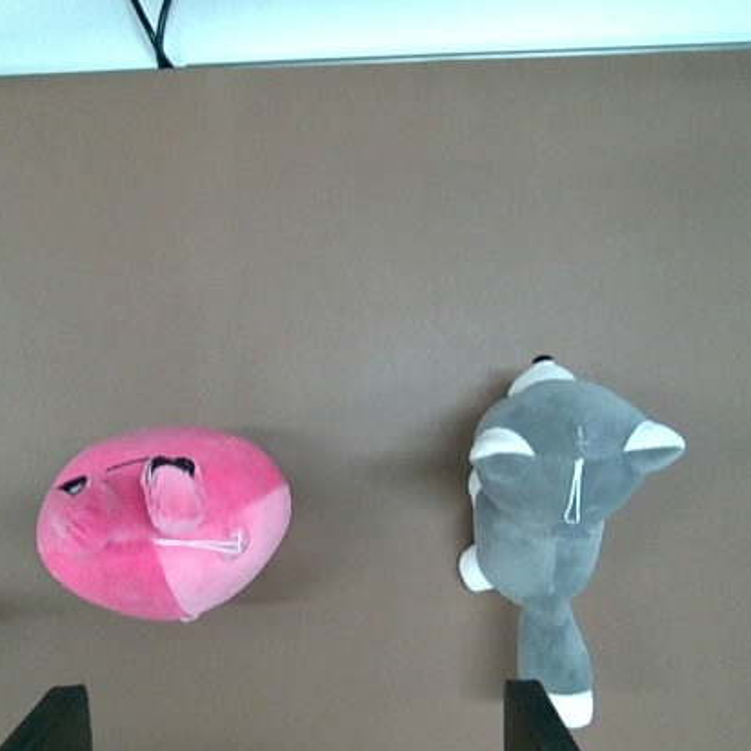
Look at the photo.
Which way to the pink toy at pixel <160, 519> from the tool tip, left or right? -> Left.
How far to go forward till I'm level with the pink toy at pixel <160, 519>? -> 10.4 in.
